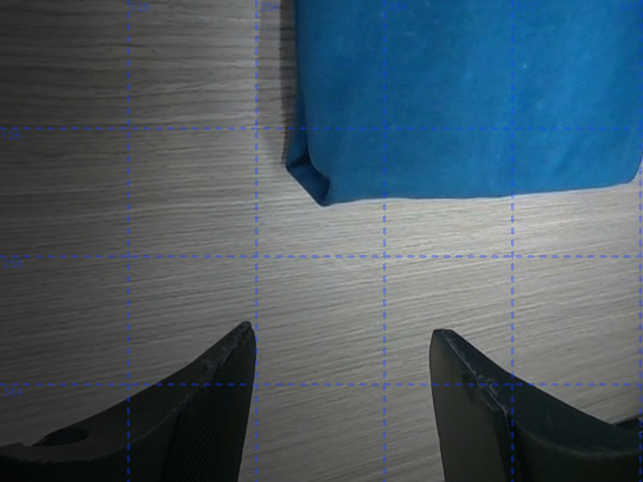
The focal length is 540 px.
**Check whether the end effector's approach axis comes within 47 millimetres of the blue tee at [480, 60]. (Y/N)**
N

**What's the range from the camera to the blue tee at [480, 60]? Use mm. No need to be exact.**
237 millimetres

